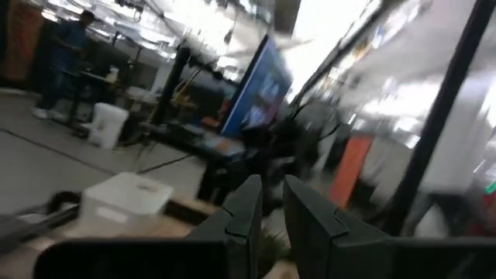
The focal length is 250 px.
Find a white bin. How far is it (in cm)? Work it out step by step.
Pixel: (111, 115)
Edge pixels: (98, 144), (113, 106)
Span in pixels = √((113 - 98)² + (144 - 106)²) = 41 px
Physical span ≈ 60.2 cm
Distance from the camera = focal length · physical span / span in pixels = 250 · 60.2 / 41 = 367.1 cm
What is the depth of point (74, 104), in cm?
392.1
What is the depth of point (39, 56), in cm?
454.6
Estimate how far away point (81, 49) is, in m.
3.829
